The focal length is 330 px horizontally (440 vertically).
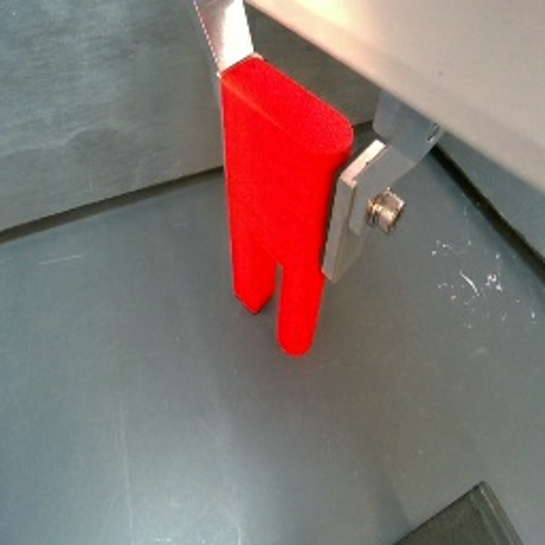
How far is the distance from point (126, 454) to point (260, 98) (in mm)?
134

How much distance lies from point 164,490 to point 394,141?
0.466 ft

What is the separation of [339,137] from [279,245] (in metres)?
0.04

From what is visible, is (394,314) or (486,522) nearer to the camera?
(486,522)

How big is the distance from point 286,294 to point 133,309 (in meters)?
0.10

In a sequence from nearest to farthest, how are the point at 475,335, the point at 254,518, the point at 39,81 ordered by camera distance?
the point at 254,518, the point at 475,335, the point at 39,81

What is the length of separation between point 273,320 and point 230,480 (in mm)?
69

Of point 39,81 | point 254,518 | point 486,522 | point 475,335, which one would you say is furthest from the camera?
point 39,81

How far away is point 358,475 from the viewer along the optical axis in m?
0.15

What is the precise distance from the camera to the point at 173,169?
24.5cm

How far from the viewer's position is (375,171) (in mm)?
101

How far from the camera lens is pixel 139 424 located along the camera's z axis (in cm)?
16.5

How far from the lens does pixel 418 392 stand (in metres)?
0.17

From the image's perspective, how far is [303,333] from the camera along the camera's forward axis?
16.6 cm

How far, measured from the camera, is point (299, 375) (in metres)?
0.18

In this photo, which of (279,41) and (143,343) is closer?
(143,343)

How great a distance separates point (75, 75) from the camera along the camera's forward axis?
0.733 feet

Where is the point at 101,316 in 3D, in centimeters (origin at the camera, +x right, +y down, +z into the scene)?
(-9.8, 1.8, 19.6)

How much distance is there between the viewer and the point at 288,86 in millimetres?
122

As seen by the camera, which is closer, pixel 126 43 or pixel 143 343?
pixel 143 343

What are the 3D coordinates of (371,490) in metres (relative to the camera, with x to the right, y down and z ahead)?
(0.047, 0.072, 0.148)

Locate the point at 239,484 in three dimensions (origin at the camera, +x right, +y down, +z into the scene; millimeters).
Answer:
(-12, 71, 150)

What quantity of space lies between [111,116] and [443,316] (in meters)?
0.24
